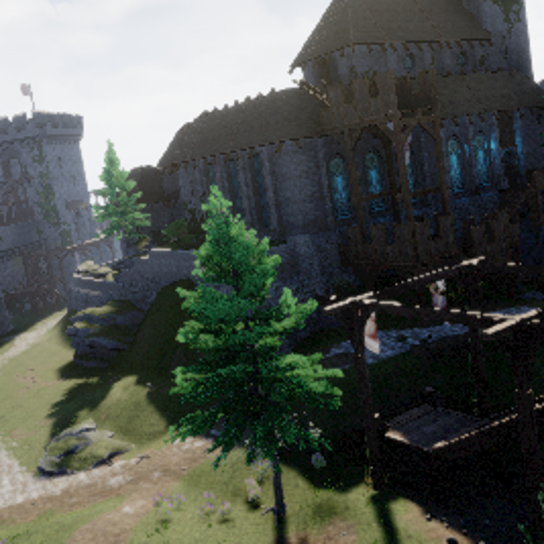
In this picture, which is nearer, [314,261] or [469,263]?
[469,263]

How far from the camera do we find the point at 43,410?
40.3m

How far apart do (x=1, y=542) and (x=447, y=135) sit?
122 feet

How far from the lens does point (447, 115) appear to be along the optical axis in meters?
45.5

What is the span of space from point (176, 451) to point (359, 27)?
31.5 m

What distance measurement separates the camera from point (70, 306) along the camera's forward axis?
65064 millimetres

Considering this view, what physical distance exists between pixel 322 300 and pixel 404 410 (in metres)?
7.21

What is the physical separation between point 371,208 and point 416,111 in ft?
30.9

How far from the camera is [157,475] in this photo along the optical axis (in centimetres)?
2826

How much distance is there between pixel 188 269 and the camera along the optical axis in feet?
140

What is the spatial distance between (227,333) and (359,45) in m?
30.7

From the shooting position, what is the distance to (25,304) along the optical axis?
76569 mm

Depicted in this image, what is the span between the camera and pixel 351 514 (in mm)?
21356

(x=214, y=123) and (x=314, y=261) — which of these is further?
(x=214, y=123)

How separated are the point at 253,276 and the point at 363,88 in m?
19.0

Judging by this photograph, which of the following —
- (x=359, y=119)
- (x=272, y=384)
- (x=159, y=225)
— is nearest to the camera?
(x=272, y=384)

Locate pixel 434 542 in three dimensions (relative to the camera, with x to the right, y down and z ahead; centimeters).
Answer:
(462, 765, 1916)

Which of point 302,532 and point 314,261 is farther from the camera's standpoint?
point 314,261

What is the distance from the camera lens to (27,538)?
24.2m

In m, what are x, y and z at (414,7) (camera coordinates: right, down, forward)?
(11.10, -20.83, 50.03)

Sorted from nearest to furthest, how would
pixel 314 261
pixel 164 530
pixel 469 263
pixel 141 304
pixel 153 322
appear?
pixel 164 530 → pixel 469 263 → pixel 314 261 → pixel 153 322 → pixel 141 304

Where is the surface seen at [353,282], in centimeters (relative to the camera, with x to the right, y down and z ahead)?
(498, 50, 4035)

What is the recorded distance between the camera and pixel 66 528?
80.2ft
